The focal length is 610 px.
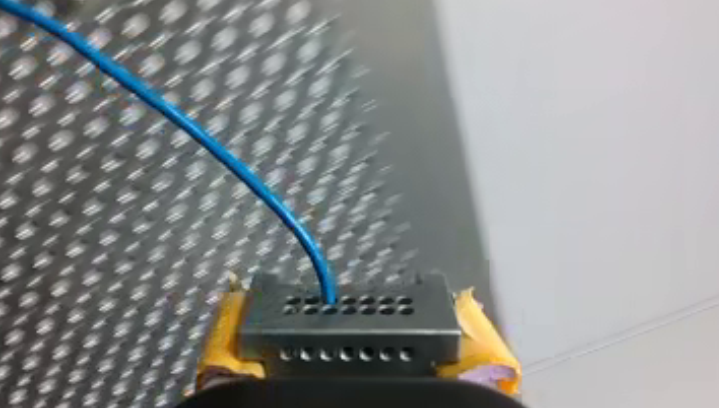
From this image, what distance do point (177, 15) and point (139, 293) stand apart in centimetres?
16.6

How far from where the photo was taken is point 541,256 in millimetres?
409

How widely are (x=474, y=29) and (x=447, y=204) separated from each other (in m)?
0.103

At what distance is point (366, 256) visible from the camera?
15.13 inches

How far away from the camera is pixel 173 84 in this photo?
32.3cm

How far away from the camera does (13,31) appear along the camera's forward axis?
0.989 ft

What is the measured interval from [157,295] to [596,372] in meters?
0.319

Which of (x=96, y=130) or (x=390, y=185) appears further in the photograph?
(x=390, y=185)

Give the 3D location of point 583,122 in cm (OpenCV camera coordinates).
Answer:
(13.6, -4.9, 37.9)

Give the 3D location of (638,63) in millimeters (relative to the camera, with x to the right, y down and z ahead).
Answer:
(165, -83, 373)

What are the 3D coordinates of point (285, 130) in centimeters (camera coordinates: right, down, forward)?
(-4.2, -4.1, 34.4)

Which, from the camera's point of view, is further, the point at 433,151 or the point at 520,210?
the point at 520,210

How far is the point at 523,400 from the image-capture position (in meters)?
0.455

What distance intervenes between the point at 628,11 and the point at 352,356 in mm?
322

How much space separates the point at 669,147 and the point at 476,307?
0.330 metres

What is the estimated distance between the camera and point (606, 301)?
0.435 meters

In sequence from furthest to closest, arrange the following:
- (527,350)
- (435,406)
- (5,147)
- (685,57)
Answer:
1. (527,350)
2. (685,57)
3. (5,147)
4. (435,406)

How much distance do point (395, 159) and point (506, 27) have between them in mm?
95

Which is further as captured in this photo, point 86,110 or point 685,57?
point 685,57

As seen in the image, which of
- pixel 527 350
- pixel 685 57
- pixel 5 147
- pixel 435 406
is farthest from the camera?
pixel 527 350

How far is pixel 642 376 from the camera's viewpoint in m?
0.466

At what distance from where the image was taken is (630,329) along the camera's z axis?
1.470 ft

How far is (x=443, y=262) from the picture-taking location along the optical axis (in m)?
0.396
